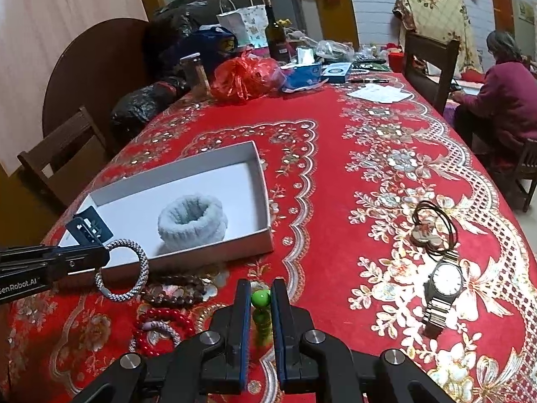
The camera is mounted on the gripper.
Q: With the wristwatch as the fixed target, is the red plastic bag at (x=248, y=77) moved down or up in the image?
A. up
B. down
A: B
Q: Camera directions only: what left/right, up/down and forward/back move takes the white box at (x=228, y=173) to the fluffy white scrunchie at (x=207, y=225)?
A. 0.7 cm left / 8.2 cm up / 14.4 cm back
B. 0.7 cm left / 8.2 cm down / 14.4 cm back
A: B
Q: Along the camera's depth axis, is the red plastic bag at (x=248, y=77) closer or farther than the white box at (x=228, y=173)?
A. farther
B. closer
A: A
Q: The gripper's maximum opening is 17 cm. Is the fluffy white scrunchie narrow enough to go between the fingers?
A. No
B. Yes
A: B
